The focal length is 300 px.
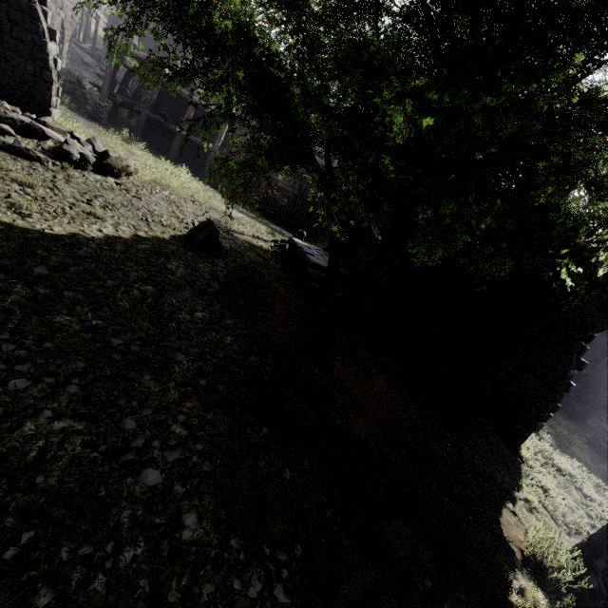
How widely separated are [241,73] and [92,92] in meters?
31.0

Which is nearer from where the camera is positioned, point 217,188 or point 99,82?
point 217,188

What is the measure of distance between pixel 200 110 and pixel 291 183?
8.25 m

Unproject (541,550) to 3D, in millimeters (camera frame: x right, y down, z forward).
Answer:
(4627, 4793, 5910)

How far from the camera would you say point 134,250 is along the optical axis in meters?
7.97

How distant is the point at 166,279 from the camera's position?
7.60 metres

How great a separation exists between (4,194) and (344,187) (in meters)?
7.89

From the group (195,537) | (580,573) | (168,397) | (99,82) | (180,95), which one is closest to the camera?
(195,537)

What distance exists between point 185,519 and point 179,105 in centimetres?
2576

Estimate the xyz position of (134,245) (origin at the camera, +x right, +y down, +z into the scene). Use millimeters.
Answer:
(-4554, -1569, 8164)

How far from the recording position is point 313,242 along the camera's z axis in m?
23.5

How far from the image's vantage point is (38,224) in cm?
672

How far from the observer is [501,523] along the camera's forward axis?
20.7ft

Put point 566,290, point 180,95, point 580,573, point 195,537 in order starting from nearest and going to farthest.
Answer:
1. point 195,537
2. point 580,573
3. point 566,290
4. point 180,95

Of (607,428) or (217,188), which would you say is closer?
(607,428)

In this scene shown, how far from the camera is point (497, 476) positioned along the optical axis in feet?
26.7

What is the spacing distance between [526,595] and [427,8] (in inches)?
376

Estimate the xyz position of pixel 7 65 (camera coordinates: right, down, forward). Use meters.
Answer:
(-10.21, -8.22, 10.45)

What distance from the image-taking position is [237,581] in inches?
129

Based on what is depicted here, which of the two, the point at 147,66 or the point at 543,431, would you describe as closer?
the point at 543,431

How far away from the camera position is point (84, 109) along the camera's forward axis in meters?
19.7

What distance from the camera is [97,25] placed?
4697 cm

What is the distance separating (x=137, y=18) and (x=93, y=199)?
5411 millimetres
